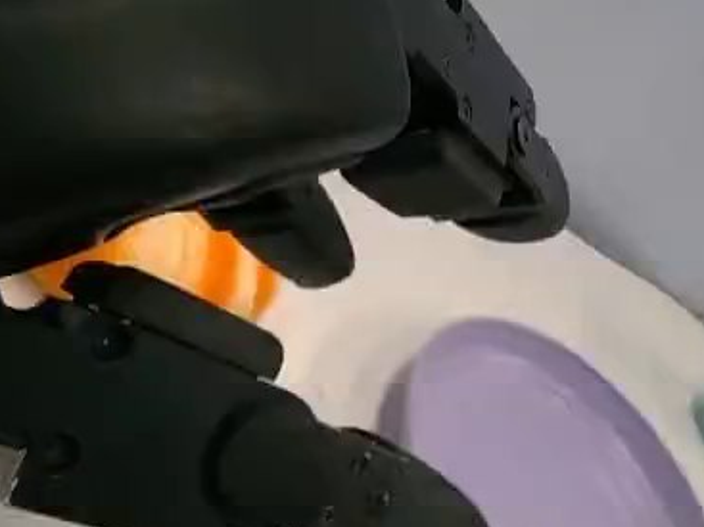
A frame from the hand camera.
Along the viewing direction, how far away is the point at (532, 71), in metres? Leave out the unit.
0.570
At what distance from the camera does the point at (198, 234) appear, in metres? Leave out the unit.
0.286
Quick one: depth of the point at (495, 395), in metres? Leave out the unit.
0.384
The point at (622, 102) — depth, in metres? Leave out the unit.
0.561
How much farther from the camera is the point at (576, 315) than the point at (177, 274), in metres? Leave out the unit.
0.239
